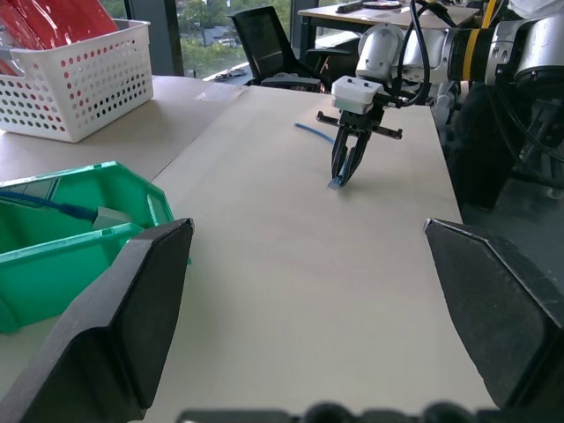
How far off is the spot at pixel x=80, y=30 from whoever took this picture?
Options: 51 centimeters | 21 centimeters | 81 centimeters | 32 centimeters
Answer: 51 centimeters
Is the camera more than 20 centimeters away from the spot at pixel x=373, y=223?
Options: No | Yes
Answer: Yes
What's nearer the camera in this picture, the spot at pixel x=363, y=97 or the spot at pixel x=496, y=401?
Options: the spot at pixel x=363, y=97 | the spot at pixel x=496, y=401
Answer: the spot at pixel x=496, y=401
From this vantage point, how far off is the spot at pixel x=432, y=41?
Options: 21 centimeters | 68 centimeters | 11 centimeters | 38 centimeters
Answer: 38 centimeters
How far does the spot at pixel x=455, y=63 lie from the point of view of this shot?
Options: 82 centimeters | 38 centimeters | 17 centimeters
Answer: 38 centimeters
Please determine how far apart the spot at pixel x=80, y=30 and the spot at pixel x=432, y=41 are.
Options: 28 centimeters | 49 centimeters
Answer: 49 centimeters
What is the distance between the camera and the spot at pixel x=539, y=43?
Options: 50 centimeters | 22 centimeters | 14 centimeters | 33 centimeters
Answer: 33 centimeters
